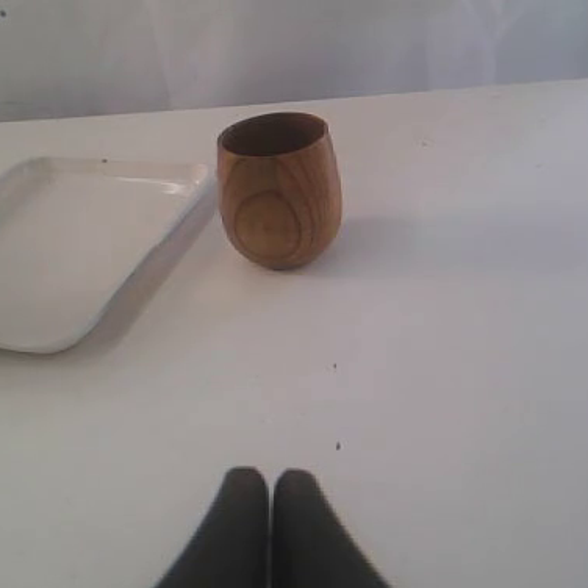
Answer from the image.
Query: I'm trying to tell which is farther from the camera, the tray or the wooden cup.
Result: The tray
Query: width of the wooden cup? [cm]
Result: 7.4 centimeters
